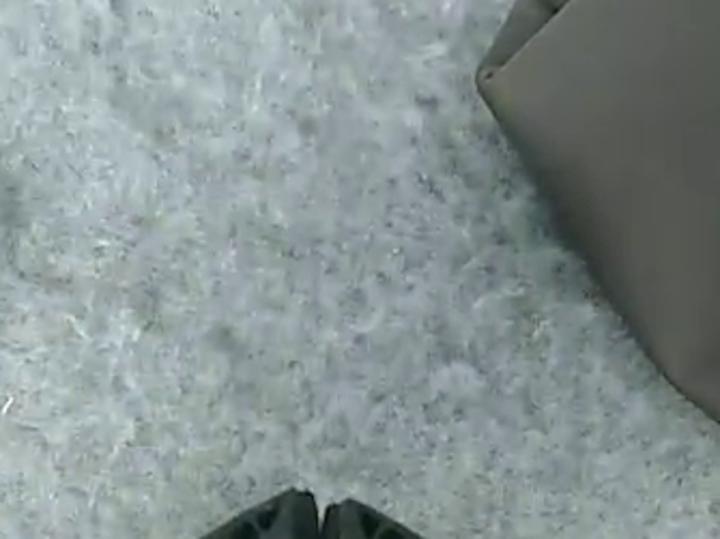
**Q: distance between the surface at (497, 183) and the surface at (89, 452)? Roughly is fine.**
Roughly 0.11 metres.

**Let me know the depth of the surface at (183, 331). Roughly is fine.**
Roughly 0.21 metres.

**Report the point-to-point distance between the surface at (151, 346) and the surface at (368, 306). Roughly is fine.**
Roughly 0.05 metres.

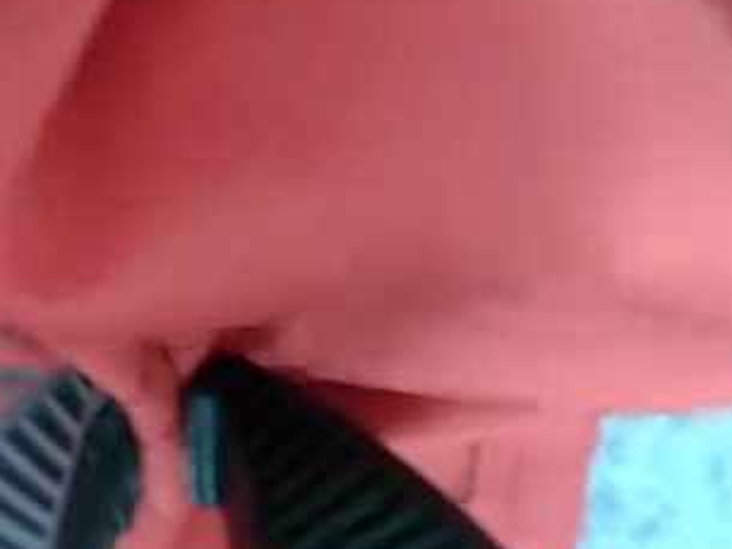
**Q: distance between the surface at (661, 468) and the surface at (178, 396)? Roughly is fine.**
Roughly 0.07 metres.

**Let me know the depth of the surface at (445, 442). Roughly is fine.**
Roughly 0.13 metres.

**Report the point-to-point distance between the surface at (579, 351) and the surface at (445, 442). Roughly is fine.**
Roughly 0.02 metres.

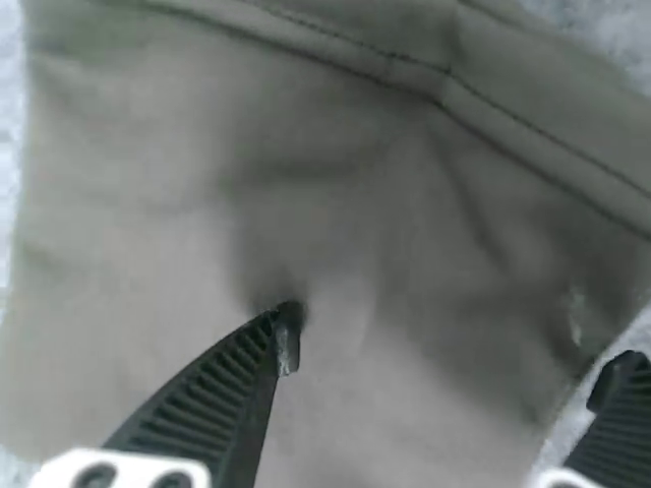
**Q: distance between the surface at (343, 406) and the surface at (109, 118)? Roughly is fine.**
Roughly 0.11 metres.

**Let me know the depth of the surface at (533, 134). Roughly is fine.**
Roughly 0.12 metres.

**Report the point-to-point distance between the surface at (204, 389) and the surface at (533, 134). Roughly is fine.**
Roughly 0.10 metres.

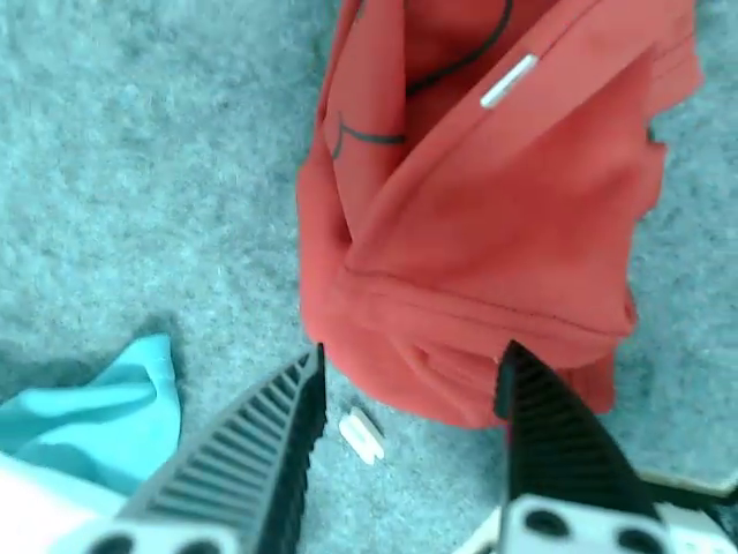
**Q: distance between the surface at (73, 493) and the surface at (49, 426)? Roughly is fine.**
Roughly 0.03 metres.

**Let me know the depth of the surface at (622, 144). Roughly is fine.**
Roughly 0.16 metres.

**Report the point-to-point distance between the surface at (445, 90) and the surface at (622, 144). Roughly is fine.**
Roughly 0.06 metres.

